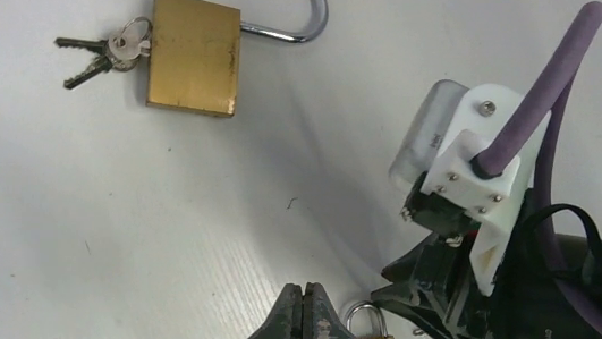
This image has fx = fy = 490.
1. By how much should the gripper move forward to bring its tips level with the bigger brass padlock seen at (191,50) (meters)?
0.18 meters
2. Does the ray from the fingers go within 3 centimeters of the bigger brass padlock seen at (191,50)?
no
